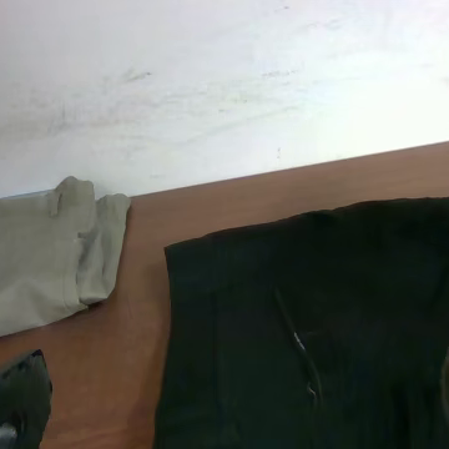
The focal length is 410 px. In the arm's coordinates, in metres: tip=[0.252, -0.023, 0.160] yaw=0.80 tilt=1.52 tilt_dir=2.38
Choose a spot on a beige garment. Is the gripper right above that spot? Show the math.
Beige garment: at (1, 266)
Spot straight below the gripper: below the picture
Error right in the picture ≈ -0.278 m
Error up in the picture ≈ 0.283 m
Picture right, in the arm's axes = (cos(yaw), sin(yaw)) = (cos(0.80), sin(0.80)) = (0.697, 0.717)
Picture up, in the arm's axes = (-sin(yaw), cos(yaw)) = (-0.717, 0.697)
Move = error right × picture right + error up × picture up = -0.278 × (0.697, 0.717) + 0.283 × (-0.717, 0.697) = (-0.397, -0.002) m
Target = tip + move = (0.252, -0.023) + (-0.397, -0.002) = (-0.145, -0.025) m
Length of the move = √((-0.397)² + (-0.002)²) = 0.397 m
Lined up (within 0.02 m)? 0.397 ≥ 0.02, so no
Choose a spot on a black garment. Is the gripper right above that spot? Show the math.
Black garment: at (381, 280)
Spot straight below the gripper: below the picture
Error right in the picture ≈ 0.105 m
Error up in the picture ≈ 0.234 m
Picture right, in the arm's axes = (cos(yaw), sin(yaw)) = (cos(0.80), sin(0.80)) = (0.697, 0.717)
Picture up, in the arm's axes = (-sin(yaw), cos(yaw)) = (-0.717, 0.697)
Move = error right × picture right + error up × picture up = 0.105 × (0.697, 0.717) + 0.234 × (-0.717, 0.697) = (-0.095, 0.238) m
Target = tip + move = (0.252, -0.023) + (-0.095, 0.238) = (0.157, 0.215) m
Length of the move = √((-0.095)² + 0.238²) = 0.256 m
Lined up (within 0.02 m)? 0.256 ≥ 0.02, so no
